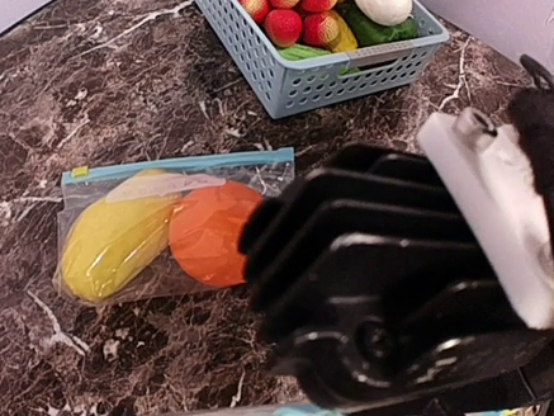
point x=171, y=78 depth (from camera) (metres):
0.43
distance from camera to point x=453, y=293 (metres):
0.05
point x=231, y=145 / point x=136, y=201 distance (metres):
0.13
